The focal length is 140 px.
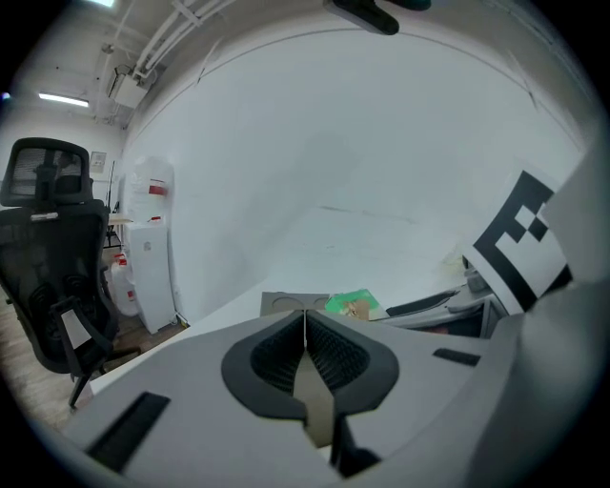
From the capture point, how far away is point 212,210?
25.39 inches

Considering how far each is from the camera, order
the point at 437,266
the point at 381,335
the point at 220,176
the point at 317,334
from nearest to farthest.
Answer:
the point at 381,335
the point at 317,334
the point at 437,266
the point at 220,176

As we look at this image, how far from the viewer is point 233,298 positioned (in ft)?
2.196

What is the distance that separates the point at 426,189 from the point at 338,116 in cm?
39.5

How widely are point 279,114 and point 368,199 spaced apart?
1.662 feet

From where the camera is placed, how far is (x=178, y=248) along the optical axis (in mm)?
797

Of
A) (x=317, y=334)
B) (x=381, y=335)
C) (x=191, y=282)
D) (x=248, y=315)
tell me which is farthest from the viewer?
(x=191, y=282)

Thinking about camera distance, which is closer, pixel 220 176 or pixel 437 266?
pixel 437 266

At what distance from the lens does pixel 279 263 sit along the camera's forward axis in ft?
1.816

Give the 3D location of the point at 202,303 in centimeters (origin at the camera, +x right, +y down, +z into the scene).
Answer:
(-66.4, 39.3, 77.6)

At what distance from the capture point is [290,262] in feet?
1.766

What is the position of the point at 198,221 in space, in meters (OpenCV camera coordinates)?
(-0.591, -0.119, 0.690)

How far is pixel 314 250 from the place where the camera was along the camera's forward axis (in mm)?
504

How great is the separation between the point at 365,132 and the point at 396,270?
0.477 m

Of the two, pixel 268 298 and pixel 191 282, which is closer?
pixel 268 298

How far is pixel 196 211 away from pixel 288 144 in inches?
24.12

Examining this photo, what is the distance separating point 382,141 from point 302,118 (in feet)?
1.023

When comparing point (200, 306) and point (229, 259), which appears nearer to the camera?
point (229, 259)

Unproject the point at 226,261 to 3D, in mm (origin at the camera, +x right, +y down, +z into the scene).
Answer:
(-385, 92, 649)

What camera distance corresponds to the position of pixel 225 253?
64.3 centimetres

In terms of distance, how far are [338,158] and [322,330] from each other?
0.504 m

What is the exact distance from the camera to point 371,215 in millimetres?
433

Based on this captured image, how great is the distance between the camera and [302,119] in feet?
1.496
